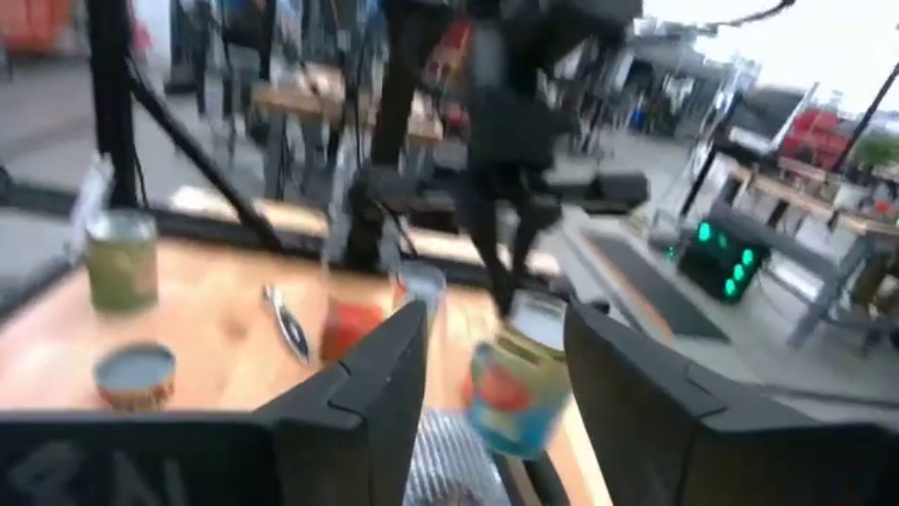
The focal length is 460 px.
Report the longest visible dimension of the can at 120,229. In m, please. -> 0.115 m
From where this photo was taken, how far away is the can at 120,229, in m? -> 0.498 m
